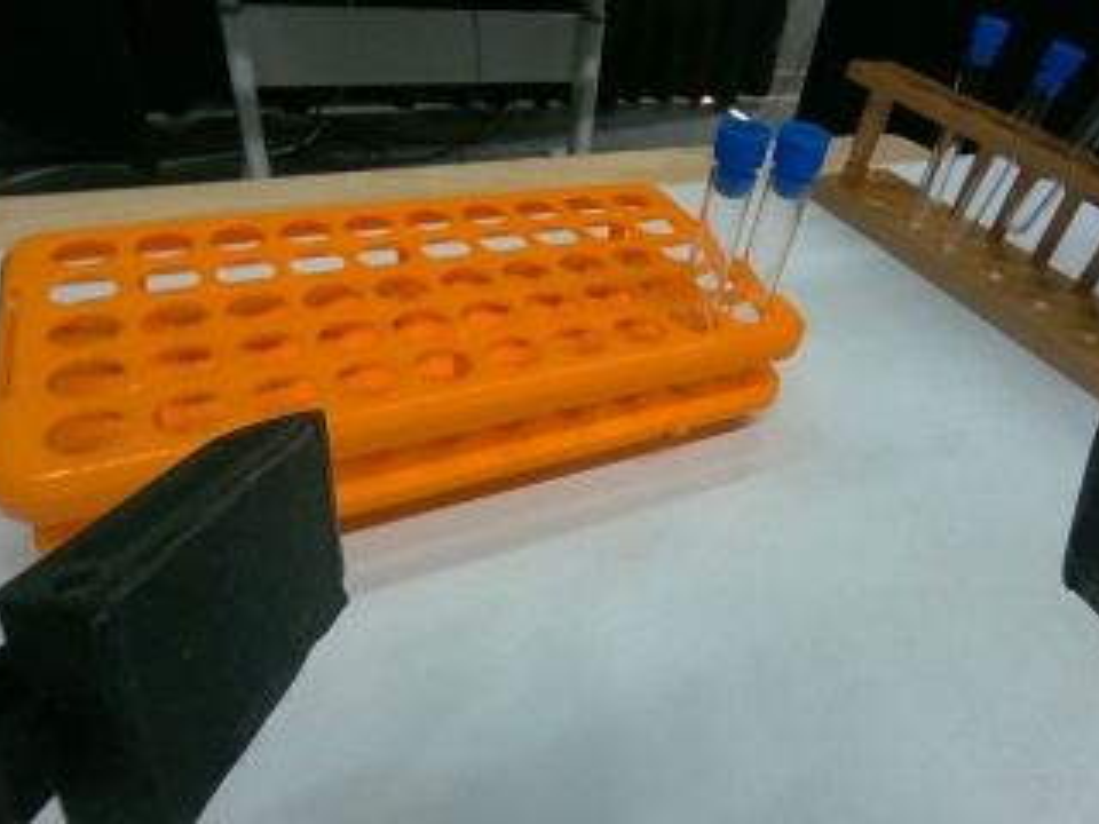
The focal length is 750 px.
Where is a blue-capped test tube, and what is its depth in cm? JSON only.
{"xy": [740, 145], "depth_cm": 21.7}
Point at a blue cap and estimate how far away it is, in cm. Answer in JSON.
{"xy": [987, 46], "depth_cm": 38.0}
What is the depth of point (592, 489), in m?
0.26
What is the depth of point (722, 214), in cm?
23.4
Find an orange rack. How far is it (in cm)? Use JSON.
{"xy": [461, 321], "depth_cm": 24.2}
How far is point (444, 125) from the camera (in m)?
2.08
